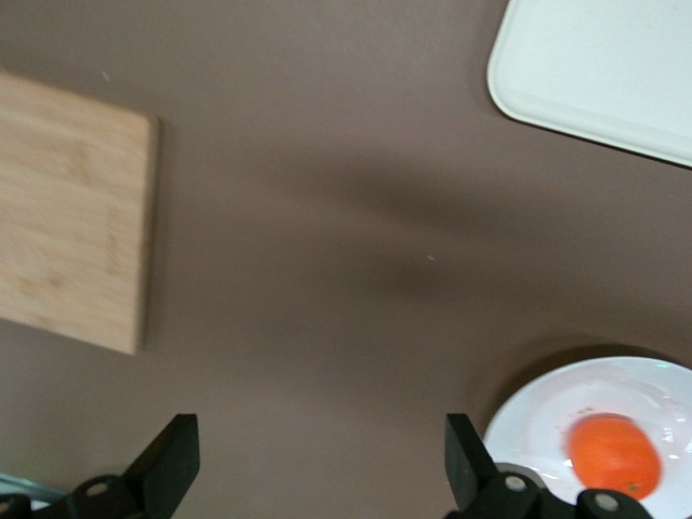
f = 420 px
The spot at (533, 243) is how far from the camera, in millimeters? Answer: 356 mm
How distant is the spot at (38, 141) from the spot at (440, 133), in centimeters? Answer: 33.6 cm
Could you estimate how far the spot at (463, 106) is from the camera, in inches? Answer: 12.6 in
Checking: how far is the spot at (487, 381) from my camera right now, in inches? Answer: 16.2 in
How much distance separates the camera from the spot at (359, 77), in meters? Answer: 0.320 m
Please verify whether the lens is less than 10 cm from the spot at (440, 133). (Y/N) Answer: N
